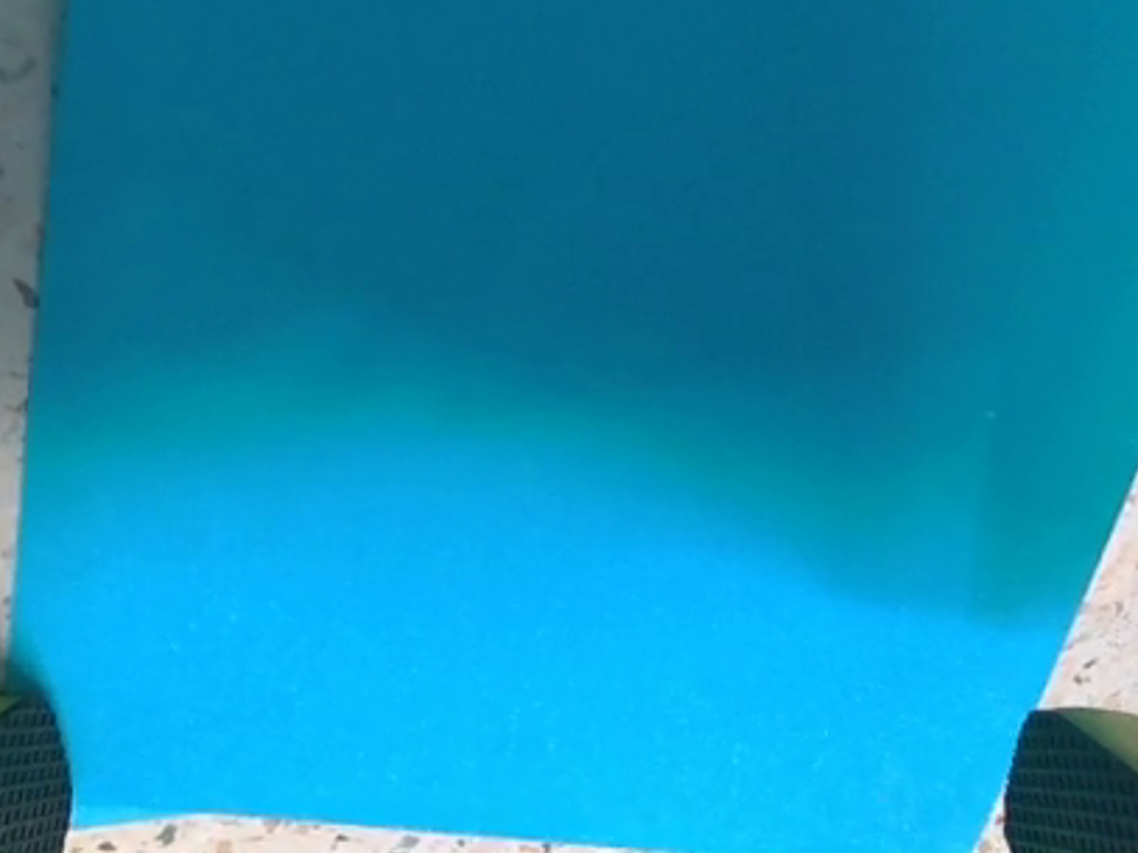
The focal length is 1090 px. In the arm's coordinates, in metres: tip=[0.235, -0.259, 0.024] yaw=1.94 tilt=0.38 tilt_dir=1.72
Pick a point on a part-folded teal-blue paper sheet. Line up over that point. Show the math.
Part-folded teal-blue paper sheet: at (661, 144)
Where the gripper would land: (482, 640)
Error right in the image ≈ 0.017 m
Error up in the image ≈ 0.048 m
Image right, in the arm's axes = (cos(yaw), sin(yaw)) = (cos(1.94), sin(1.94)) = (-0.361, 0.933)
Image up, in the arm's axes = (-sin(yaw), cos(yaw)) = (-0.933, -0.361)
Move = error right * image right + error up * image up = 0.017 * (-0.361, 0.933) + 0.048 * (-0.933, -0.361) = (-0.051, -0.001) m
Target = tip + move = (0.235, -0.259) + (-0.051, -0.001) = (0.184, -0.260) m
Distance to move = sqrt((-0.051)^2 + (-0.001)^2) = 0.051 m
Already lined up (within 0.02 m)? 0.051 >= 0.02, so no
